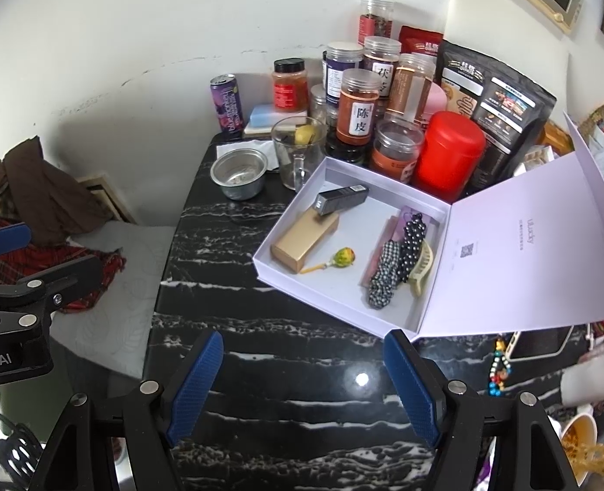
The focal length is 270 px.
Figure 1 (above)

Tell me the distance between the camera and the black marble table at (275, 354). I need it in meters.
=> 0.321 meters
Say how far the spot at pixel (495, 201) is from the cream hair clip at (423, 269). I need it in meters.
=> 0.141 meters
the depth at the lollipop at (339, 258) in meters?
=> 0.366 meters
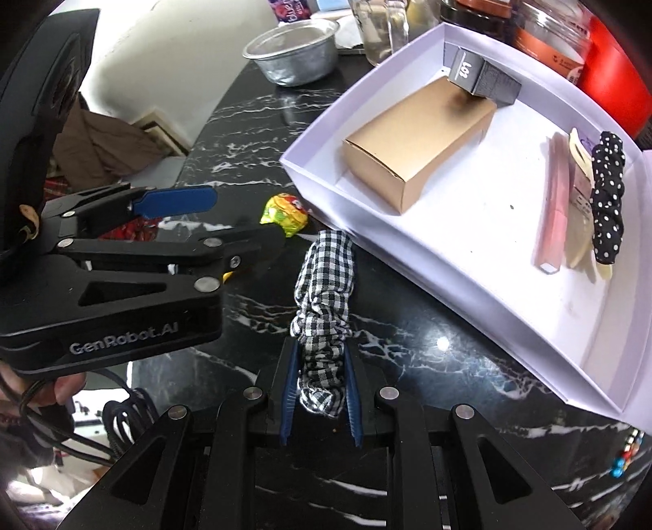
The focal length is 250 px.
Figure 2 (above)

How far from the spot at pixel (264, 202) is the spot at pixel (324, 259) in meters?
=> 0.082 meters
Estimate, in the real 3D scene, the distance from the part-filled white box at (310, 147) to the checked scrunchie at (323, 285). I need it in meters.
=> 0.070 meters
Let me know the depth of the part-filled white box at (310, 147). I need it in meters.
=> 0.115 meters
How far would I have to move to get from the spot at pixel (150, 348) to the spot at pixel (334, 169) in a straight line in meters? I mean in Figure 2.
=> 0.135 meters
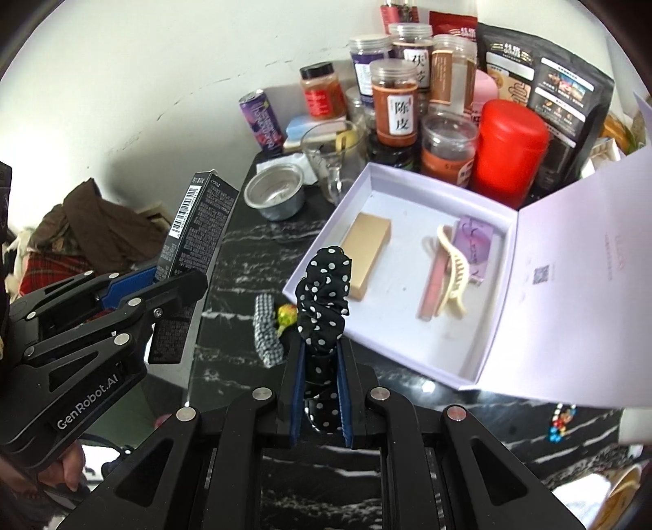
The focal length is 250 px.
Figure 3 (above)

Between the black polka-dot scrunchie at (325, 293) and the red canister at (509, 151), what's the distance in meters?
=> 0.302 meters
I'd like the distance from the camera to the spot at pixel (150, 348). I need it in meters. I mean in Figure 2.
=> 0.065 meters
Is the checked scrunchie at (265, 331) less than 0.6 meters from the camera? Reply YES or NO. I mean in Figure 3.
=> YES
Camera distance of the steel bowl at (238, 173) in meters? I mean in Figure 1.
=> 0.484 meters
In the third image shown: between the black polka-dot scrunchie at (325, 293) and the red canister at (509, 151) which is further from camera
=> the red canister
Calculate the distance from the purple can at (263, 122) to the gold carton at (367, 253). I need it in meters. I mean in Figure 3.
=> 0.350 meters
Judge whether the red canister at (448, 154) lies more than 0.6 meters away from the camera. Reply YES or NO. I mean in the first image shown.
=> NO
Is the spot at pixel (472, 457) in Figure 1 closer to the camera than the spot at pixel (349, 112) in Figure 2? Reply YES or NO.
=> YES
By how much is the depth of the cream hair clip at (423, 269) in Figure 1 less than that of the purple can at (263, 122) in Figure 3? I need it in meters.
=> 0.073 meters
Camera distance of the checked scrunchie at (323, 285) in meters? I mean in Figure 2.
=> 0.116 meters
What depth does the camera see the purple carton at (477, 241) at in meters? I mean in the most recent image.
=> 0.276 meters
